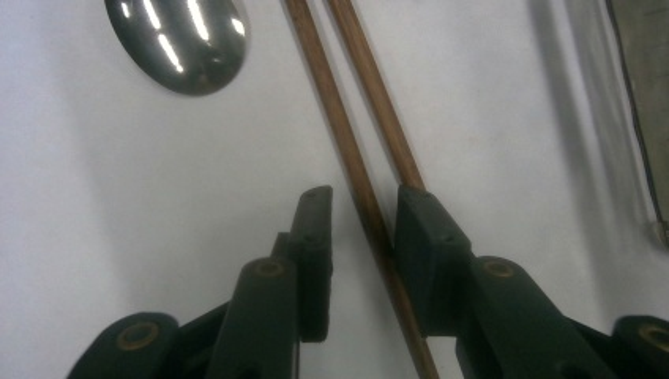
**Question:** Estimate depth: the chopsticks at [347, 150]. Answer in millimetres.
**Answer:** 113 mm

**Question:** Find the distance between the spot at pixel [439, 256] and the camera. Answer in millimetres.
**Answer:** 68 mm

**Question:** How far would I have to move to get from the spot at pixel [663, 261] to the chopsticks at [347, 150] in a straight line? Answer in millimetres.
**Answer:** 113 mm

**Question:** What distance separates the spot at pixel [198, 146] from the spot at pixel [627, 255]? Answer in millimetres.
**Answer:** 149 mm

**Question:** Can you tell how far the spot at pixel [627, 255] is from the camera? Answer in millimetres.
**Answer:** 115 mm

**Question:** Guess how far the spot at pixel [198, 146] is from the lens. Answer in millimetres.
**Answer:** 114 mm

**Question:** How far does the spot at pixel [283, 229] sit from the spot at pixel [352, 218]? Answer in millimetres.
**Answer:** 24 mm

